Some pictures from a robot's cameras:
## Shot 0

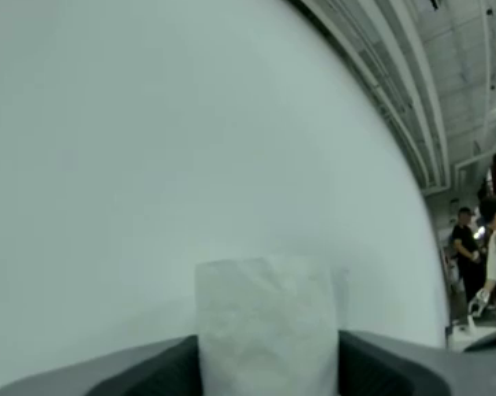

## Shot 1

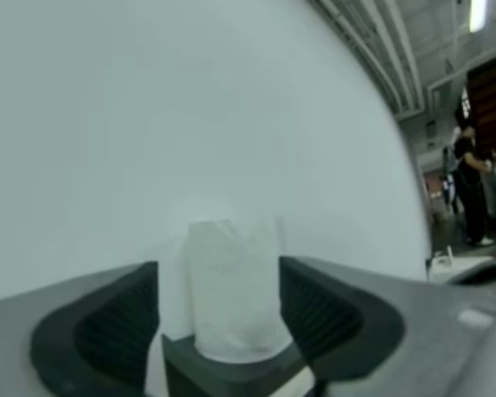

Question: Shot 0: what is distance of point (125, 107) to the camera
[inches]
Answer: 5.4 in

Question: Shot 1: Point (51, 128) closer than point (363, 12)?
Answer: yes

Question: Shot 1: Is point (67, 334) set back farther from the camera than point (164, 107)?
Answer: no

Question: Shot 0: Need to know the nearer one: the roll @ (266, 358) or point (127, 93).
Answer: the roll @ (266, 358)

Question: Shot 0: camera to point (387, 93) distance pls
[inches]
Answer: 61.5 in

